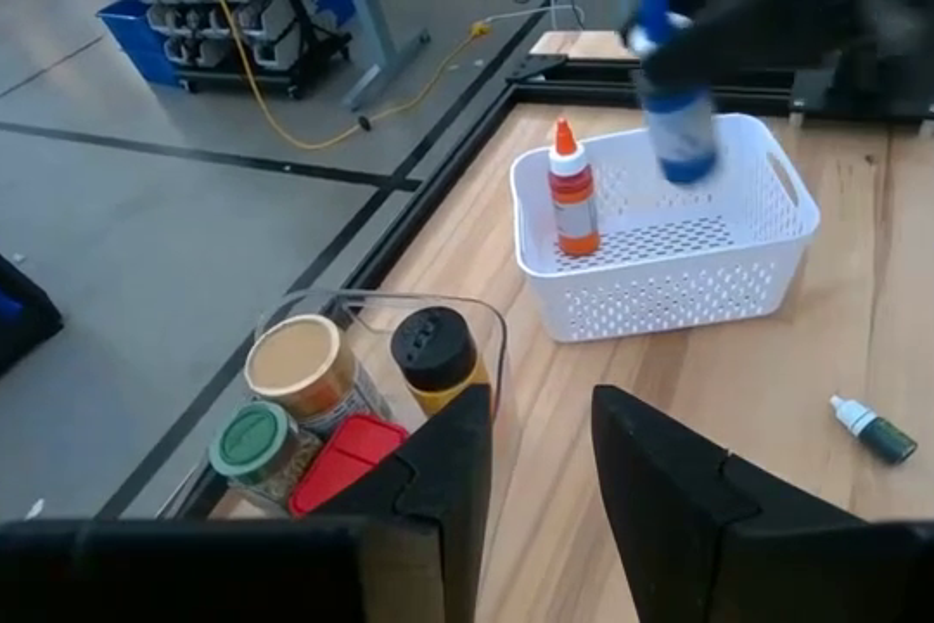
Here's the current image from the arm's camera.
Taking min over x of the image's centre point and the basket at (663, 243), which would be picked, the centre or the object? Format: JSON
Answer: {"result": "the centre"}
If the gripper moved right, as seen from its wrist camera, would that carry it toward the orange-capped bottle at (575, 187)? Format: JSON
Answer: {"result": "yes"}
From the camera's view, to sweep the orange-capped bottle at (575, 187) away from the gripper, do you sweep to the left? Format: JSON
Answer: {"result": "no"}
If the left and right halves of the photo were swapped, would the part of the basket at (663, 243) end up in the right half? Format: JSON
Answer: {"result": "no"}
